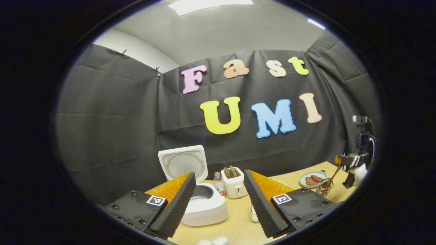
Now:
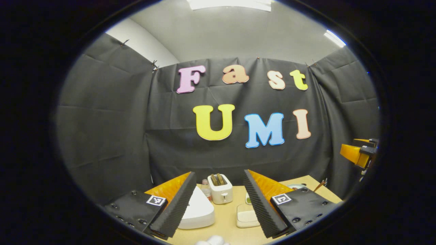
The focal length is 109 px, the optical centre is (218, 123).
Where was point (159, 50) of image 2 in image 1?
[160, 57]
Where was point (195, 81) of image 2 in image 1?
[199, 80]
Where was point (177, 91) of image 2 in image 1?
[183, 92]
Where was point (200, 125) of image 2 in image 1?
[209, 120]
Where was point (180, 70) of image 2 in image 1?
[182, 73]
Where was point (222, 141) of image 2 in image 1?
[232, 133]
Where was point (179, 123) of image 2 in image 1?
[189, 121]
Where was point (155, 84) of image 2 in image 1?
[161, 88]
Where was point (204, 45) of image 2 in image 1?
[202, 49]
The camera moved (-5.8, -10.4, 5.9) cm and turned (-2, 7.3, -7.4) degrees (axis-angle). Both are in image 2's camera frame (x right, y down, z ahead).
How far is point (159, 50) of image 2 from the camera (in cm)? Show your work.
Same point in image 1: (160, 57)
Lens distortion: too large to triangulate
Depth by eye ≈ 157.0 cm
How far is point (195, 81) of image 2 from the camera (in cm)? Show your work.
Same point in image 1: (199, 80)
Lens distortion: too large to triangulate
Depth by eye ≈ 93.1 cm
